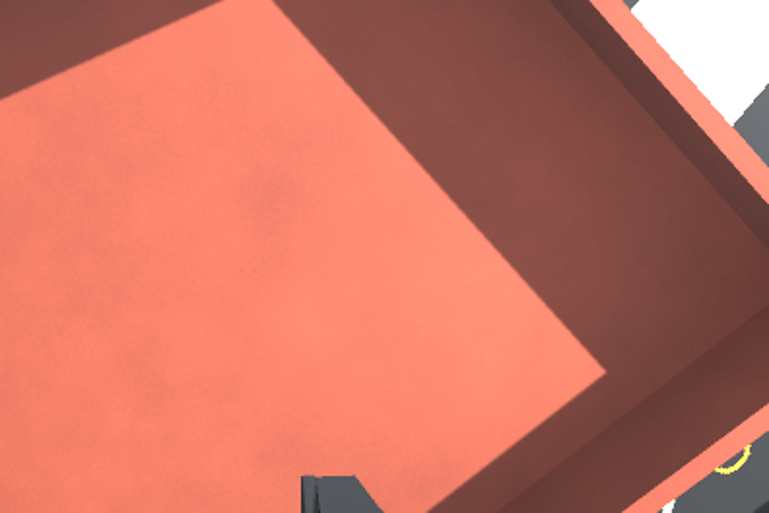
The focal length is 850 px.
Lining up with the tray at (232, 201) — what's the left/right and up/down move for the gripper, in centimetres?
1.8 cm to the right and 0.9 cm up
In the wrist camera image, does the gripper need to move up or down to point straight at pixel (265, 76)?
up
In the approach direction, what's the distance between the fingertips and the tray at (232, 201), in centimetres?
11.1 cm
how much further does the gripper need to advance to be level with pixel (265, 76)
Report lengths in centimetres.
11.6 cm
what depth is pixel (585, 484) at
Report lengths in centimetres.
22.2 cm
